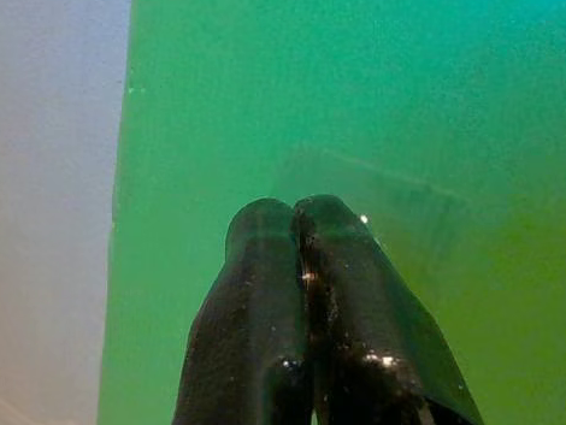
From where the picture was taken, pixel (161, 71) is about 14.8 cm away.
The distance from the camera to pixel (216, 112) is 14.2 cm.
Depth comparison of pixel (112, 182) and pixel (55, 257): the farther is pixel (55, 257).
In this image, the depth of pixel (36, 90) is roughly 17.2 cm.
Relative to the camera, pixel (530, 70) sits at a depth of 10.1 cm.
From the viewpoint of this photo, pixel (546, 189) is 10.5 cm away.
